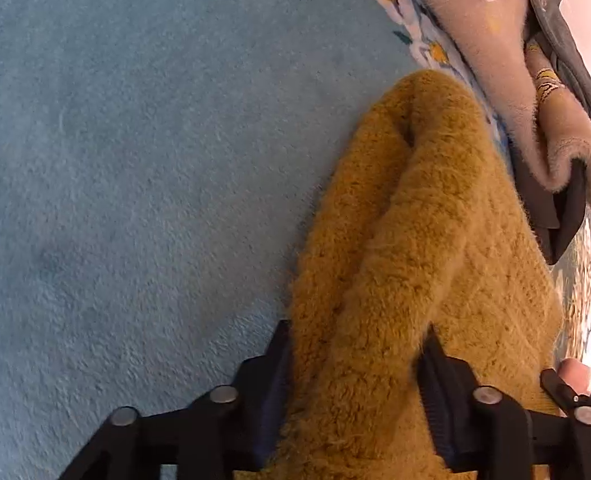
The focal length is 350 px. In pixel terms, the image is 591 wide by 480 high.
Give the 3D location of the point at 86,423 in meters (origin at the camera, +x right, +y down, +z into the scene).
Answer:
(-0.067, 0.055, 0.081)

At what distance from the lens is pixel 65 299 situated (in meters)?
0.083

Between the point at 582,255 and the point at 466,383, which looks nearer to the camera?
the point at 466,383

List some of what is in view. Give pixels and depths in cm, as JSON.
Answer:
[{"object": "blue carpet", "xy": [92, 124], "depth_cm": 8.9}, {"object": "fuzzy mustard-yellow knit sweater", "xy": [418, 248], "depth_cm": 9.8}]

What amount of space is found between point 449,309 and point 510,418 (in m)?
0.063

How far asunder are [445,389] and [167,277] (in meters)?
0.087

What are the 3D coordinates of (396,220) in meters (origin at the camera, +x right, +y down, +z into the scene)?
(0.031, -0.006, 0.104)

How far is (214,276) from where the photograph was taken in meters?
0.113

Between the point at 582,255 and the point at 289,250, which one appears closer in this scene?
the point at 289,250

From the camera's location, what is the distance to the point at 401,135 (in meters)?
0.135

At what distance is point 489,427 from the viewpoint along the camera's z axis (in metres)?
0.060

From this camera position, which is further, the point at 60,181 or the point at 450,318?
the point at 450,318

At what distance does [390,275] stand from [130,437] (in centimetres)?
8.2

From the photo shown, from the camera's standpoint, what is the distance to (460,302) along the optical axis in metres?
0.124

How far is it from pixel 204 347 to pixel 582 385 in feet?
1.739

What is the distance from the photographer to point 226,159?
117 millimetres

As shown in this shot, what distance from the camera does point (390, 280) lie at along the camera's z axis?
9.6 centimetres

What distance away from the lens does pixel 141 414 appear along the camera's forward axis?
0.093 meters
